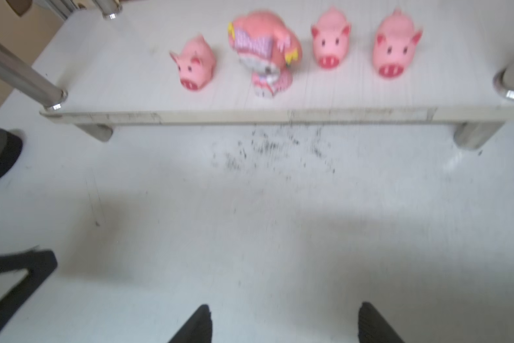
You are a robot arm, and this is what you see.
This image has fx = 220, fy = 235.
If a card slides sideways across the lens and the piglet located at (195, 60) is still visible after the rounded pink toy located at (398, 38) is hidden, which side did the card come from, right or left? right
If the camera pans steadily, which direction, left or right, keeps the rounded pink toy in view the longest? right
